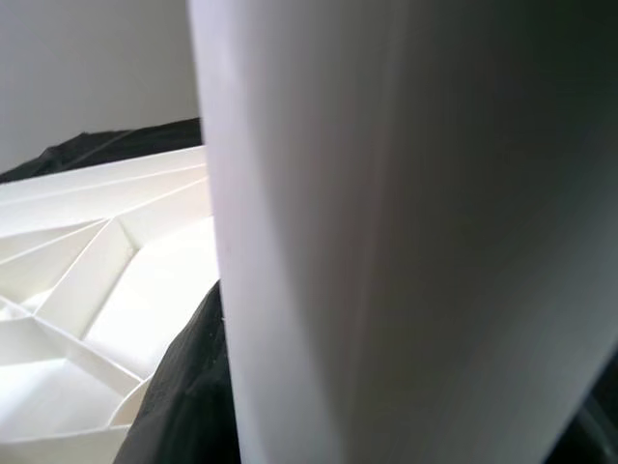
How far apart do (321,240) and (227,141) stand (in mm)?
17

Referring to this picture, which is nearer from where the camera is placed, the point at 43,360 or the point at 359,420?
the point at 359,420

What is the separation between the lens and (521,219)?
44 millimetres

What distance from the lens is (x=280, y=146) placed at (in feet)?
0.134

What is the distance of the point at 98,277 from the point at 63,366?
6.7 centimetres

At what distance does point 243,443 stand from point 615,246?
0.064m

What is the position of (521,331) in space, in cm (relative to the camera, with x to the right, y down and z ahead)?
(2.9, 1.4, 5.4)

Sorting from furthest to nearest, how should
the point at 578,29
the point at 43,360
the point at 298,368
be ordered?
1. the point at 43,360
2. the point at 298,368
3. the point at 578,29

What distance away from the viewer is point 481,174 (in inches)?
1.56

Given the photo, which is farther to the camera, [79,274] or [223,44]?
[79,274]

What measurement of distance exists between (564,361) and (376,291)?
34 mm

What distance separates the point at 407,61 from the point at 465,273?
0.086 feet

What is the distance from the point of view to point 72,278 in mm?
266

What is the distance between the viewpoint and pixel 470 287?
0.159ft

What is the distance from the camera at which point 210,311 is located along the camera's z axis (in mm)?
73

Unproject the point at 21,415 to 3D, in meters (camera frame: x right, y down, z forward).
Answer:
(-0.149, 0.097, 0.204)

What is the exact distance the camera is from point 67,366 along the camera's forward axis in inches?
9.19

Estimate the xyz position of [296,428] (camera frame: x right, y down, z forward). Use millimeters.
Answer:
(-2, 33, 65)

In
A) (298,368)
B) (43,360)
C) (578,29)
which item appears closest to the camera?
(578,29)

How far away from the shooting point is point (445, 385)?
5.6 centimetres

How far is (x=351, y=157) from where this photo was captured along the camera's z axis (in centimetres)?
3.9

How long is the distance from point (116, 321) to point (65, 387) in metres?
0.045

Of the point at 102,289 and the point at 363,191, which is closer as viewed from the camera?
the point at 363,191
